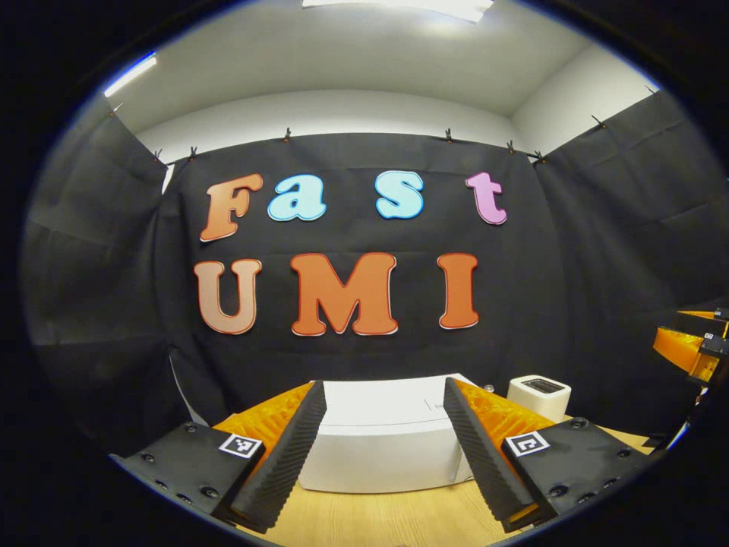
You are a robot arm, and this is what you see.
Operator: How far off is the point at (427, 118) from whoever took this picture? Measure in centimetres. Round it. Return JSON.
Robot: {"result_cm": 173}
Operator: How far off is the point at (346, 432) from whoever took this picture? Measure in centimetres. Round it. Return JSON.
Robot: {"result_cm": 36}
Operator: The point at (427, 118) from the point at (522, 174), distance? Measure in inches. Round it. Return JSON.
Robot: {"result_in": 49}
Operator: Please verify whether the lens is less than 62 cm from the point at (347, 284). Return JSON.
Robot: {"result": false}
